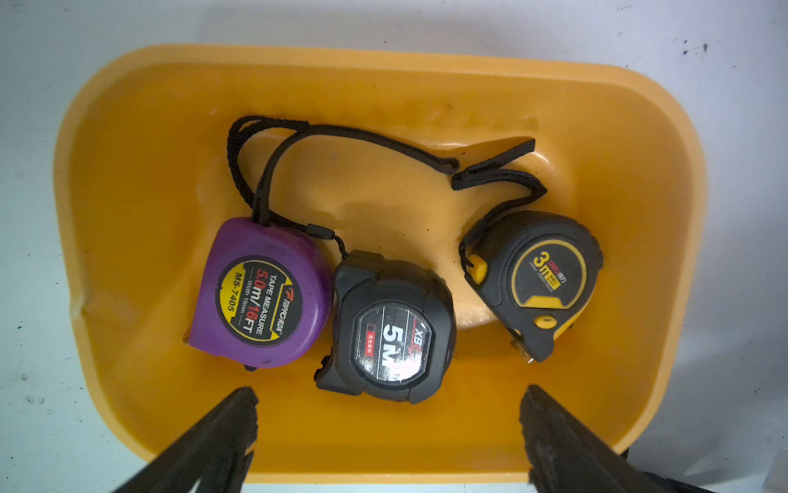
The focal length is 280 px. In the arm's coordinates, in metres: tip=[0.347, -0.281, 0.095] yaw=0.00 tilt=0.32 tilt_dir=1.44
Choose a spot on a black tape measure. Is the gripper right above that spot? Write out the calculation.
Black tape measure: at (534, 257)
Spot straight below the gripper: (385, 338)
Offset right in the image: about 0.076 m
Offset up in the image: about 0.036 m
Image right, in the arm's axes = (cos(yaw), sin(yaw)) = (cos(0.00), sin(0.00)) = (1.000, 0.000)
Image up, in the arm's axes = (-sin(yaw), cos(yaw)) = (0.000, 1.000)
Move = offset right * image right + offset up * image up = 0.076 * (1.000, 0.000) + 0.036 * (0.000, 1.000) = (0.076, 0.036) m
Target = tip + move = (0.347, -0.281) + (0.076, 0.036) = (0.423, -0.245) m
Distance to move = sqrt(0.076^2 + 0.036^2) = 0.084 m
Lined up (within 0.02 m)? 0.084 >= 0.02, so no
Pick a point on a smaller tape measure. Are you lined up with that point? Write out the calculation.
Smaller tape measure: at (395, 327)
Spot straight below the gripper: (385, 338)
Offset right in the image: about 0.005 m
Offset up in the image: about 0.005 m
Image right, in the arm's axes = (cos(yaw), sin(yaw)) = (cos(0.00), sin(0.00)) = (1.000, 0.000)
Image up, in the arm's axes = (-sin(yaw), cos(yaw)) = (0.000, 1.000)
Move = offset right * image right + offset up * image up = 0.005 * (1.000, 0.000) + 0.005 * (0.000, 1.000) = (0.005, 0.005) m
Target = tip + move = (0.347, -0.281) + (0.005, 0.005) = (0.352, -0.276) m
Distance to move = sqrt(0.005^2 + 0.005^2) = 0.007 m
Lined up (within 0.02 m)? 0.007 < 0.02, so yes
